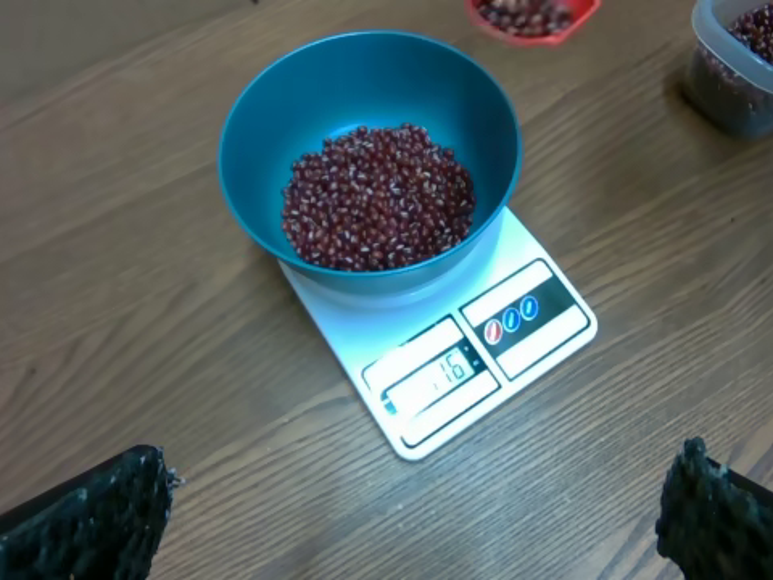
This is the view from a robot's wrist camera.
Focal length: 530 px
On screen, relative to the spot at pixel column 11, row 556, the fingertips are higher.
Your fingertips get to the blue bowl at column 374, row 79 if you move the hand 3 cm to the left, 5 cm up and 30 cm forward.
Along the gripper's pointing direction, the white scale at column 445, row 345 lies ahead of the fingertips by 21 cm.
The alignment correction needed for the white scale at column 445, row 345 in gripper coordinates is 1 cm to the right and 10 cm down.
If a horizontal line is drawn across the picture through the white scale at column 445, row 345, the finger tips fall below it.
